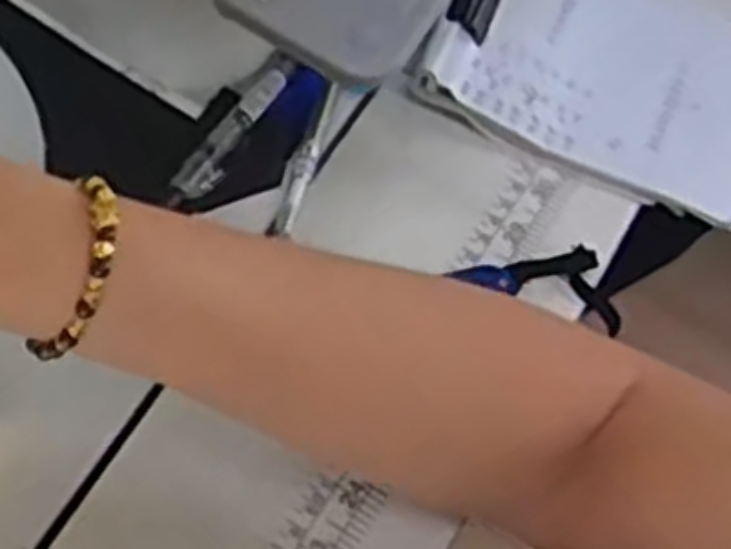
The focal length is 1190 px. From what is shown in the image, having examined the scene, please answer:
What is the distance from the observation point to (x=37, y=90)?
474mm

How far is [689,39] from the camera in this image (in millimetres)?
544

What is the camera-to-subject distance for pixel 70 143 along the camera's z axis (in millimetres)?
471

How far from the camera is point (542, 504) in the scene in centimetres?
36.9

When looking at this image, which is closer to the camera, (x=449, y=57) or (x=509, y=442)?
(x=509, y=442)

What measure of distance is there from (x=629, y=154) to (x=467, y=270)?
0.098m

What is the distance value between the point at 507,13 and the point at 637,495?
0.813 ft

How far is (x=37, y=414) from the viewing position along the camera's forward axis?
0.424 m

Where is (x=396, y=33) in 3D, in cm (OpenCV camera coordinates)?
(1.0, -8.1, 39.9)

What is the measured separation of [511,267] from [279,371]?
163 millimetres

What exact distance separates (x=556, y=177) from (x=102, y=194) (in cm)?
24.9

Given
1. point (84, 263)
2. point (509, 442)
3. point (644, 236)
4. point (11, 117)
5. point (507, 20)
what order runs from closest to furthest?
point (84, 263) → point (509, 442) → point (11, 117) → point (507, 20) → point (644, 236)

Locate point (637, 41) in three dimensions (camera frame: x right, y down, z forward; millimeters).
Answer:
(120, -103, 532)

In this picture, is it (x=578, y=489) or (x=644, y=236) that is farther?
(x=644, y=236)

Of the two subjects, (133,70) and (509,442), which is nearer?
(509,442)

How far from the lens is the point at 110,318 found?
1.025 feet

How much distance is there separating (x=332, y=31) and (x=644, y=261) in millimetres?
339

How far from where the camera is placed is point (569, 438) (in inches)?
14.06

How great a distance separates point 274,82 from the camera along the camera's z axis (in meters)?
0.489

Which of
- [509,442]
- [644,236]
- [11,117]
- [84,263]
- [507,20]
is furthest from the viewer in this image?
[644,236]

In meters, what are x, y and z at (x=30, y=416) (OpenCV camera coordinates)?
(-0.120, 0.051, 0.422)

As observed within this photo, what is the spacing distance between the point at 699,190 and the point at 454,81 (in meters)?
0.111

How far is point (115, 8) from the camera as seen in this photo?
47.3 cm
